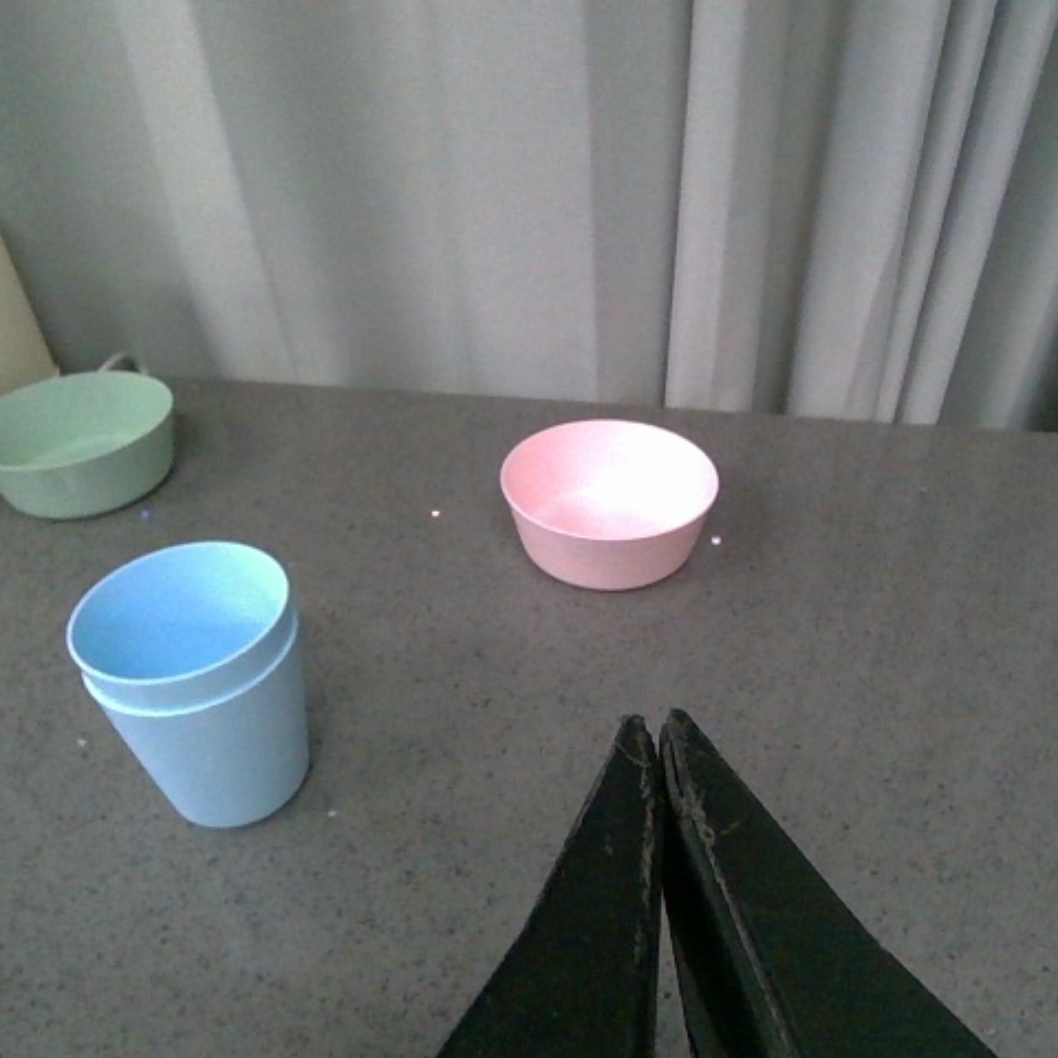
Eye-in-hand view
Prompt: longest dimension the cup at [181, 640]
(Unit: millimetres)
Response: 114 mm, roughly.

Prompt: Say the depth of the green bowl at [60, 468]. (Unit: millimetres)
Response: It's roughly 502 mm from the lens.

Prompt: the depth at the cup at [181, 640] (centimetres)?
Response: It's about 36.3 cm away.

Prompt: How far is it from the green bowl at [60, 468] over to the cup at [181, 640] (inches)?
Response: Approximately 8.3 in.

